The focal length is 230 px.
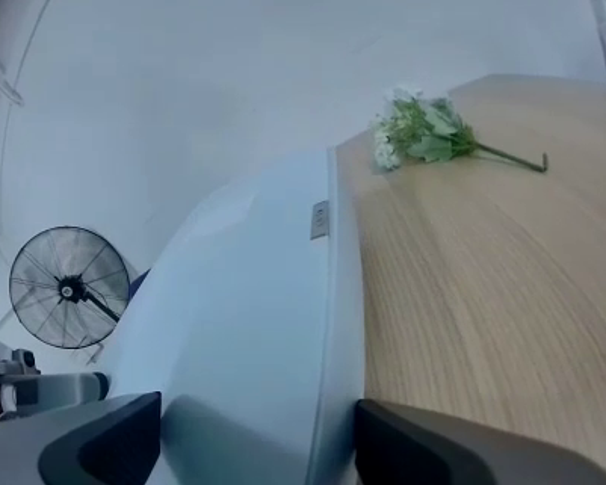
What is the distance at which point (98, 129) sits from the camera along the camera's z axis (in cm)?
75.4

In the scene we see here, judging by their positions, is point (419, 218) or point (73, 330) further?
point (73, 330)

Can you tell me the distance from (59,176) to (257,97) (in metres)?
1.18

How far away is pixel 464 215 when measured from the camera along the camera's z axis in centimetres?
22.8

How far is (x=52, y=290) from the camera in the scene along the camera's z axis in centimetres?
88.9

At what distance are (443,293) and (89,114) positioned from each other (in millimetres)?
1320

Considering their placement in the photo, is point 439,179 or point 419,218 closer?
point 419,218

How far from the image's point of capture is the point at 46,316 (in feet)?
2.76

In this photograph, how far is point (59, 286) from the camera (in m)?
0.90

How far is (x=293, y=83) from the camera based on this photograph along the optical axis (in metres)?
0.71

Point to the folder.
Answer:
[245, 346]

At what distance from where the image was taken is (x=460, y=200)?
9.89 inches

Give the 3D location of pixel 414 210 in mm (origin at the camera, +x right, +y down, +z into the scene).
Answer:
(136, -41, 279)

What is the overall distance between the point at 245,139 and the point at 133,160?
0.52 m

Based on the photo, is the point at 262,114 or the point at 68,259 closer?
the point at 262,114

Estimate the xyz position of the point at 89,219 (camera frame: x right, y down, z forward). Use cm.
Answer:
(-121.1, -19.5, 99.9)

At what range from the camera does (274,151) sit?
82.3cm

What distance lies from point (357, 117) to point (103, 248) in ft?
4.73
